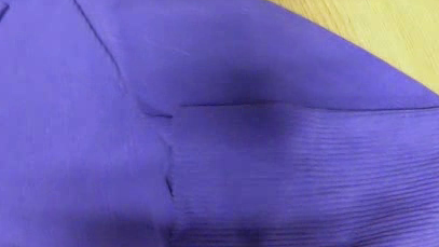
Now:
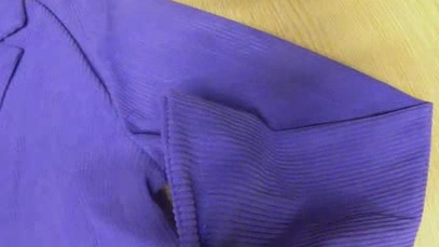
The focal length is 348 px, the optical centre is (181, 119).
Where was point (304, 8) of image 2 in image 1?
[334, 3]
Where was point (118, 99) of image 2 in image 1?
[121, 71]
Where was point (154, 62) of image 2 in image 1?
[170, 33]
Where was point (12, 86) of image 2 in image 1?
out of view
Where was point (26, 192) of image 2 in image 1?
out of view
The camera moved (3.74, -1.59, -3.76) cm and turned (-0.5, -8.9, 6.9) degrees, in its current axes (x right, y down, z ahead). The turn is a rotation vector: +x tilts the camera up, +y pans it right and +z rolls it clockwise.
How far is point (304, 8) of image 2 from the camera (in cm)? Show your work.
In image 1: (334, 3)
Lens distortion: too large to triangulate
Estimated depth ≈ 23.6 cm
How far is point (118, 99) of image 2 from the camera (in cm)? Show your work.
In image 1: (121, 71)
Lens distortion: too large to triangulate
Estimated depth ≈ 24.4 cm
